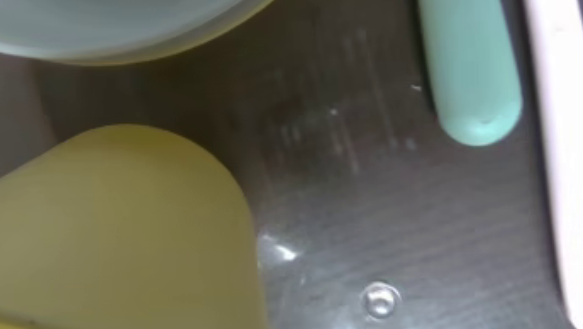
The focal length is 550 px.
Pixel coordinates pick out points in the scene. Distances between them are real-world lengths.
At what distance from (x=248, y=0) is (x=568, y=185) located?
0.341 feet

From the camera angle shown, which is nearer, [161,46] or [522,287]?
[161,46]

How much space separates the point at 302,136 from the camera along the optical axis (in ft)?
0.532

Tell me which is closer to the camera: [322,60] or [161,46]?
[161,46]

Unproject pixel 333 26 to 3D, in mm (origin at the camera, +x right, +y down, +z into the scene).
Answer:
(11, -38, 158)

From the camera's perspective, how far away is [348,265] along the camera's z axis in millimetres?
165

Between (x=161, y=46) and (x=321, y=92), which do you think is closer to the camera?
(x=161, y=46)

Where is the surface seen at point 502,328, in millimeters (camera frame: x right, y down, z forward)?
(62, 49, 163)

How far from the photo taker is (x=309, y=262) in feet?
0.543

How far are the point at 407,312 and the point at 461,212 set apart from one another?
3.4 centimetres

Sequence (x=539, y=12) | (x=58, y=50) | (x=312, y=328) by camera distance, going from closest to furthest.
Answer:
1. (x=58, y=50)
2. (x=539, y=12)
3. (x=312, y=328)

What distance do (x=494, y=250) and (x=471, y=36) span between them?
0.061 m

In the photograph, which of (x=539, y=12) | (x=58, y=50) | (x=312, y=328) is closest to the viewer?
(x=58, y=50)

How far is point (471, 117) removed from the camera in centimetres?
15.1

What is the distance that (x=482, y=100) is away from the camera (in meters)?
0.149

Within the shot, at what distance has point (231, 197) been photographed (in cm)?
14.9

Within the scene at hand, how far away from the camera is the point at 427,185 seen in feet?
0.527

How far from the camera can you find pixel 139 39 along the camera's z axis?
0.102 metres

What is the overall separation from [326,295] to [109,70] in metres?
0.094

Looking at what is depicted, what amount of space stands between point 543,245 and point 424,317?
4.0 centimetres

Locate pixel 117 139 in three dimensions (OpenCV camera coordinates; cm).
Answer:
(-4.7, -0.7, 14.8)

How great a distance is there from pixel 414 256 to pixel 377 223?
1.5 centimetres

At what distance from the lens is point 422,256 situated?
0.163 m
